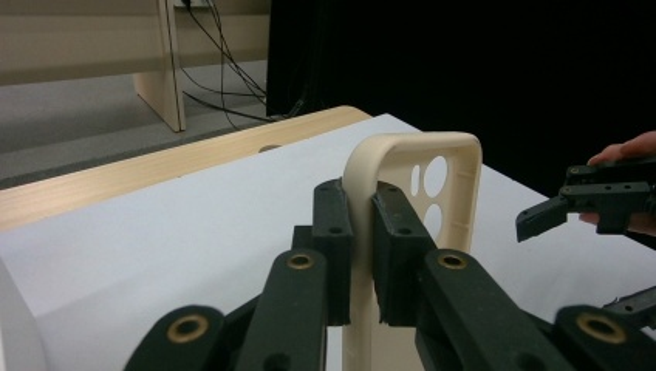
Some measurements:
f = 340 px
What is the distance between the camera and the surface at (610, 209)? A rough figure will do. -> 23 centimeters
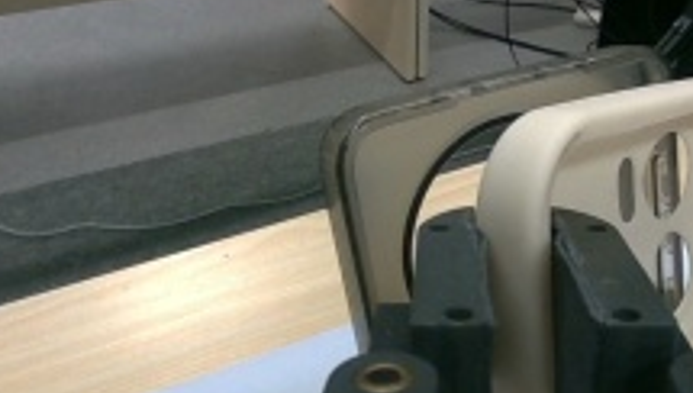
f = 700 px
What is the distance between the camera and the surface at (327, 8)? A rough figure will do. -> 222 centimeters
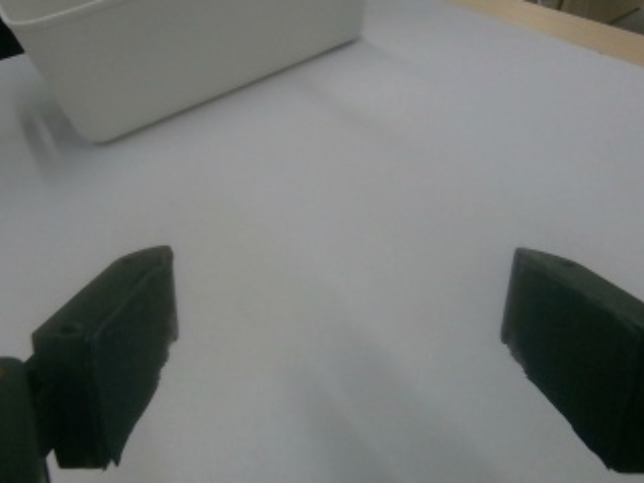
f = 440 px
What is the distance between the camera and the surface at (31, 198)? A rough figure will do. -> 29 centimeters
